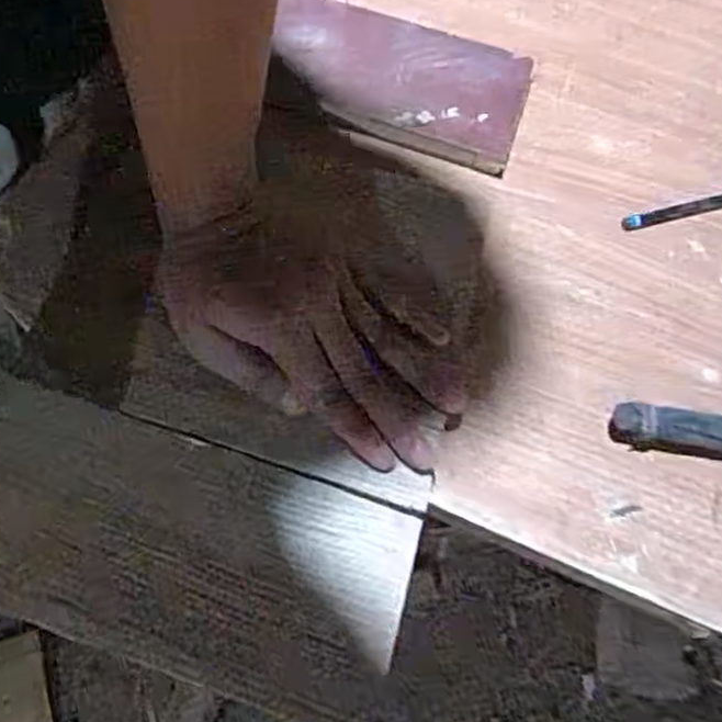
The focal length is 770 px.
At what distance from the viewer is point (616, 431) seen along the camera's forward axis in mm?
430

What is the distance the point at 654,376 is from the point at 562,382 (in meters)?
0.05

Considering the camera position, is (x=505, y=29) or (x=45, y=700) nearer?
(x=505, y=29)

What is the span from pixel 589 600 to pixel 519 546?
821mm

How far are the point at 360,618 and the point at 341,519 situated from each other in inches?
1.71

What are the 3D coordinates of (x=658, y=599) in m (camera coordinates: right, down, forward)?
(0.137, 0.108, 0.400)

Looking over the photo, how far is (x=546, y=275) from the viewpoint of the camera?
47.1 centimetres

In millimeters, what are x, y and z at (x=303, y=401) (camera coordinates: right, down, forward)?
(-30, 17, 386)

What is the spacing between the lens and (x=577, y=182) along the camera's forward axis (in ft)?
1.65

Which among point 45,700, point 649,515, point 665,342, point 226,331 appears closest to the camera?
point 226,331

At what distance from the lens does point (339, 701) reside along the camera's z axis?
105.1 centimetres

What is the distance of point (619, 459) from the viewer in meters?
0.43

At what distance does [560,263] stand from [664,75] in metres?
0.19

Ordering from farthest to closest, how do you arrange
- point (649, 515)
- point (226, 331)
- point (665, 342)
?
point (665, 342) → point (649, 515) → point (226, 331)

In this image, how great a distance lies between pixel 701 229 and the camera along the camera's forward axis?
49.3cm

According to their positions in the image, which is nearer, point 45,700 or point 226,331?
point 226,331

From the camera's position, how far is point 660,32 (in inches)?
22.15

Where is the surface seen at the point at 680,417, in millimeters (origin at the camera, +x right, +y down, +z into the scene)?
(160, 25, 422)

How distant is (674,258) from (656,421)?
123mm

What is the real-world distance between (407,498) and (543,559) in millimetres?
75

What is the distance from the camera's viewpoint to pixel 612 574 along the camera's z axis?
1.319 feet

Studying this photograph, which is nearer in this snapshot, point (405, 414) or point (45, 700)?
point (405, 414)

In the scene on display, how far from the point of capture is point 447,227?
0.47 m
